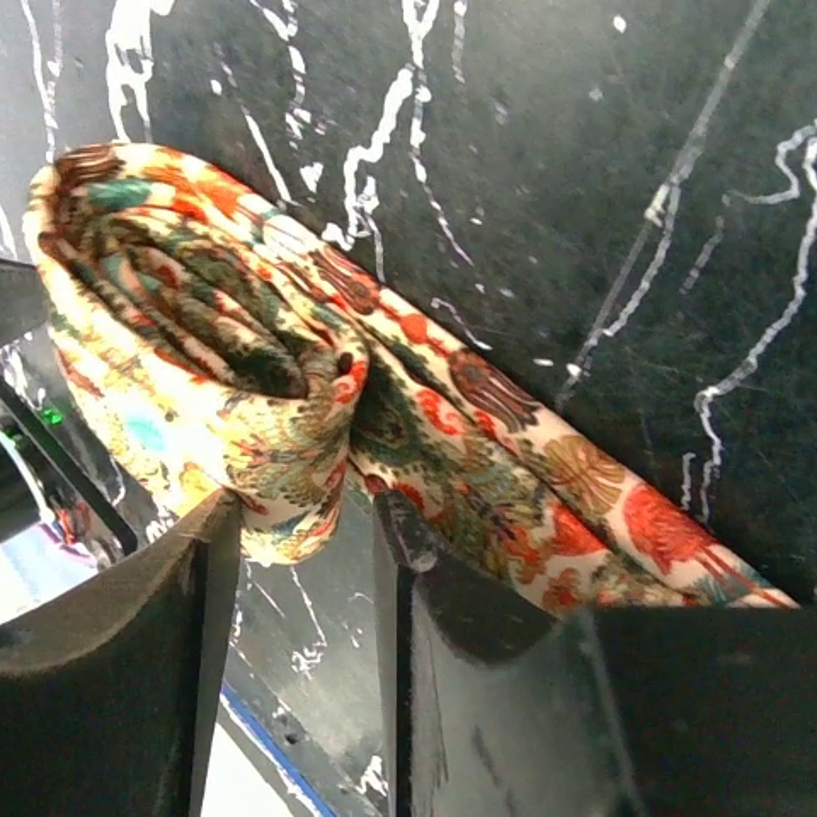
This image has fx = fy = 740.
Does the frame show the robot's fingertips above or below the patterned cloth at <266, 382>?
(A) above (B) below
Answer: (B) below
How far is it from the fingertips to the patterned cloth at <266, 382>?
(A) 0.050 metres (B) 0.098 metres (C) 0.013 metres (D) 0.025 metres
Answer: (D) 0.025 metres
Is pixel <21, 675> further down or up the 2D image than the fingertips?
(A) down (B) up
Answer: (A) down
